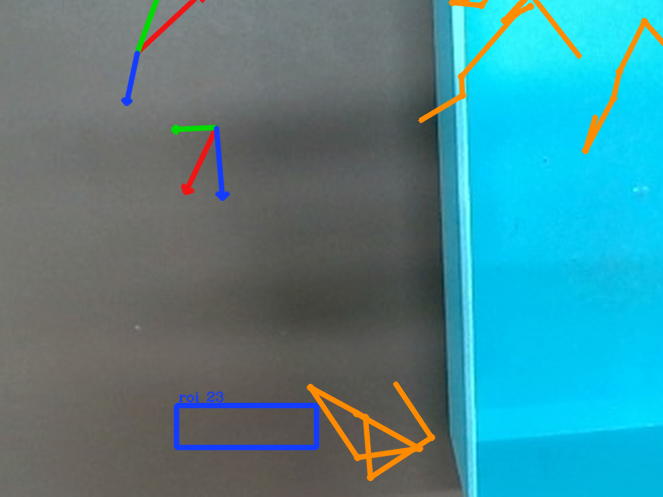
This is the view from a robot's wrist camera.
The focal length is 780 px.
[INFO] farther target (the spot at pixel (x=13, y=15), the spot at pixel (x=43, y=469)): spot at pixel (x=43, y=469)
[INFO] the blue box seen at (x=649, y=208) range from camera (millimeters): 452
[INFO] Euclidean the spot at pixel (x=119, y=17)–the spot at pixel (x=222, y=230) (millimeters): 126
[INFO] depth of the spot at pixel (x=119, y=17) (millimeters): 409
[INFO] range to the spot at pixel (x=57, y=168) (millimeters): 428
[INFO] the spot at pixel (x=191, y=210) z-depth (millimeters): 438
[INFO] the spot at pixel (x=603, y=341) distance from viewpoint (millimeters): 472
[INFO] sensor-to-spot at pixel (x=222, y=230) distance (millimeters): 442
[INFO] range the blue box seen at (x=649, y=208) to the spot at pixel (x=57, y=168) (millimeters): 335
